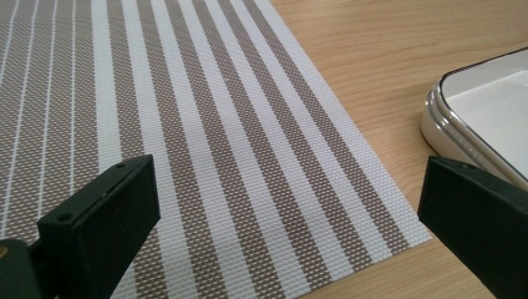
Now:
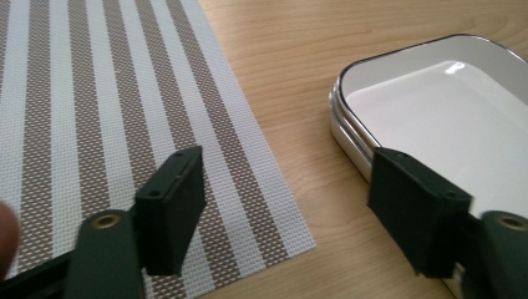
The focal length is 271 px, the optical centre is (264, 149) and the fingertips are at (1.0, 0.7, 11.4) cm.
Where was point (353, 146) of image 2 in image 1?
[454, 148]
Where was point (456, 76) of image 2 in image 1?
out of view
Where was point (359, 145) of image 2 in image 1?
[463, 147]
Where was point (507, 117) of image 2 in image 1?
out of view
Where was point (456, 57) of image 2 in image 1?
out of view
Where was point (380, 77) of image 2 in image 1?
[470, 85]
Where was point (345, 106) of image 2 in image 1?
[448, 109]
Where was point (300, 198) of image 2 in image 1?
[408, 195]
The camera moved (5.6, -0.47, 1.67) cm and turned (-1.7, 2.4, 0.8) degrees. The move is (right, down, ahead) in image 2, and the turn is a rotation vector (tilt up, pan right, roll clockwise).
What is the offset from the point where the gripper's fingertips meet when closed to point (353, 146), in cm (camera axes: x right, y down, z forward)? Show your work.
In image 1: (454, 148)
Lens distortion: small
With the camera's turn undone = (454, 148) rotated by (1.7, -2.4, -0.8) degrees = (438, 138)
Parallax in x = 438 - 353 = 85 px
Pixels from centre = 438 - 264 = 174 px
Depth = (focal length × move right - pixels from centre × move ahead) / parallax = (271 × 5.6 - 174 × 1.67) / 85 = (1517.6 - 290.58) / 85 = 1227.02 / 85 = 14.4 cm
Right of the camera = (x - centre x) × depth / focal length = (353 - 264) × 14.4 / 271 = 4.7 cm
Down from the camera = (y - centre y) × depth / focal length = (146 - 149) × 14.4 / 271 = -0.2 cm
Offset = (right, down, depth) - fingertips = (4.7, -0.2, 14.4) - (1.0, 0.7, 11.4) = (3.7, -0.9, 3.0) cm
Between the fingers? no
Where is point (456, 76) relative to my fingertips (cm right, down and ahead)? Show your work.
In image 1: out of view, so can't triangulate
Depth by eye ≈ 20.5 cm
Right of the camera ≈ 14.7 cm
Down from the camera ≈ -5.6 cm
Offset = (right, down, depth) - fingertips = (14.7, -5.6, 20.5) - (1.0, 0.7, 11.4) = (13.7, -6.3, 9.1) cm
Between the fingers? no
